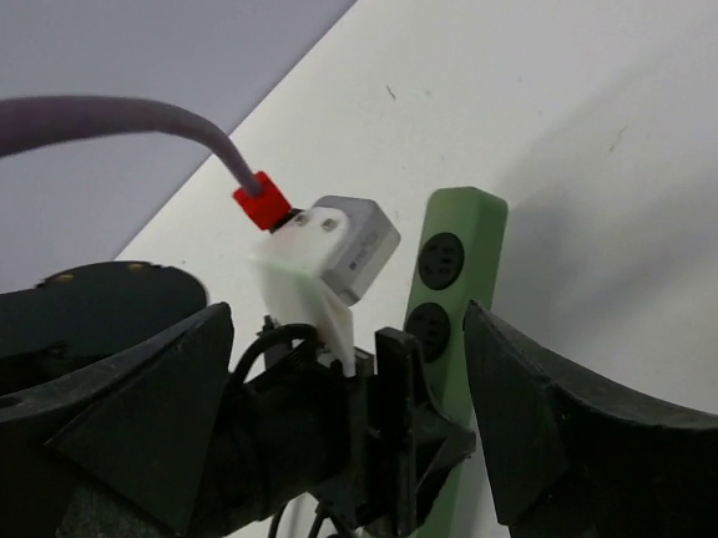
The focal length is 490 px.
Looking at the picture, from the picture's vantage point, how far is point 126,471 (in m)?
0.088

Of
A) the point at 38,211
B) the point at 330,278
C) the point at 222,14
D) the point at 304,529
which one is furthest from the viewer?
the point at 38,211

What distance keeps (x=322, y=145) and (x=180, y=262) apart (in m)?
0.266

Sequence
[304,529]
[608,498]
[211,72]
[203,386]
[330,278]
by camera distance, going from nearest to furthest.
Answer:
[608,498] < [203,386] < [330,278] < [304,529] < [211,72]

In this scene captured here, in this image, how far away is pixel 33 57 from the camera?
1.710 feet

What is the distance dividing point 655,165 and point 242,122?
19.85 inches

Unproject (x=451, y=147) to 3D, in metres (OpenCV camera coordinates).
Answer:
(0.078, -0.102, 0.409)

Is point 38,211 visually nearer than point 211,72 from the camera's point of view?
No

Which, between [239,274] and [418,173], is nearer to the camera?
[418,173]

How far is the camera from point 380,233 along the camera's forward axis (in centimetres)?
20.8

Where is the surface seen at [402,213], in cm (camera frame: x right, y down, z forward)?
(3.7, -4.8, 42.4)

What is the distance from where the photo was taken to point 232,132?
0.672 meters

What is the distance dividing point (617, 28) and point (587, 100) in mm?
58

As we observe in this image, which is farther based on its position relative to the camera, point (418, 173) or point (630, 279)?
point (418, 173)

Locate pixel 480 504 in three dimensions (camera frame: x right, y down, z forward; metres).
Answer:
(0.077, 0.150, 0.313)

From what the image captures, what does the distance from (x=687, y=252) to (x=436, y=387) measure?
16.3 centimetres

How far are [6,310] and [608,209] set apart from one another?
0.317m

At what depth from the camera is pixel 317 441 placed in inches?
8.52

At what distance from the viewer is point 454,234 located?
0.300 m

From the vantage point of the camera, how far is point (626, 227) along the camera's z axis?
0.302m

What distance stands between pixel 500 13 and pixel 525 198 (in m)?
0.182

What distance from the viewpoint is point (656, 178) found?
29.9cm

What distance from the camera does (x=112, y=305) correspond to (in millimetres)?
150
